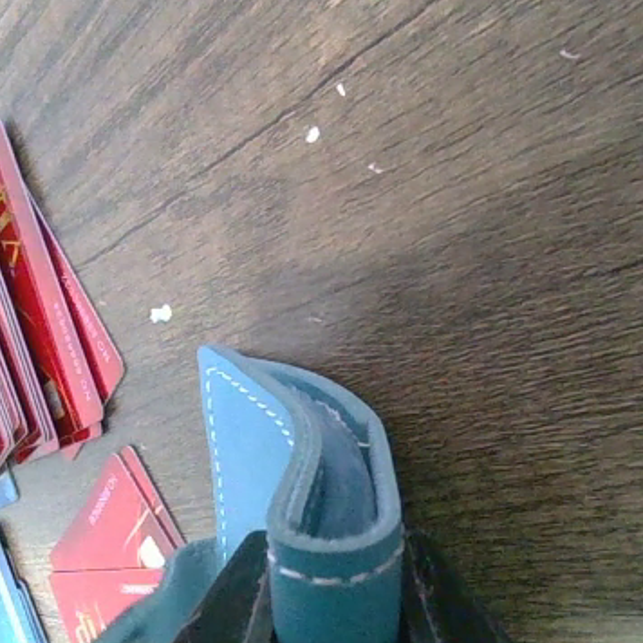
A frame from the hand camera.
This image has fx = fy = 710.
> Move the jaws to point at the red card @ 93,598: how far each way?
Translate 2.9 inches left and 3.8 inches down.
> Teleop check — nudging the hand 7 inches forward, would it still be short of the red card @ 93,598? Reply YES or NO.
NO
